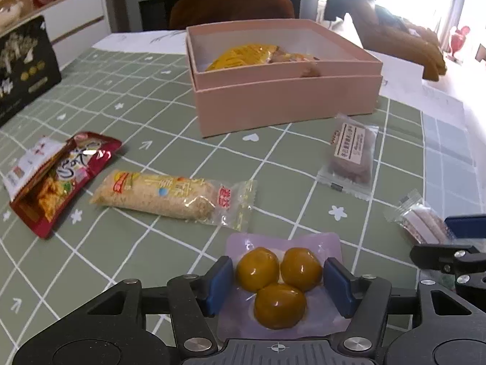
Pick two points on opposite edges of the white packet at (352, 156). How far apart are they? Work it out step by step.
Actual size ≈ 4.4 cm
Edge pixels: (328, 149), (373, 163)
Size in pixels = √((373 − 328)² + (163 − 149)²) = 47 px
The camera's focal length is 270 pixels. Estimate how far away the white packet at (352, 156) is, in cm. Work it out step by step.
Depth = focal length × actual size / size in pixels = 270 × 4.4 / 47 = 25.3 cm
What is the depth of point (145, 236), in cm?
18.0
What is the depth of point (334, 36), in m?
0.32
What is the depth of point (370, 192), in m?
0.22
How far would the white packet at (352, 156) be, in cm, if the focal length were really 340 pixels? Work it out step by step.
Depth = focal length × actual size / size in pixels = 340 × 4.4 / 47 = 31.8 cm
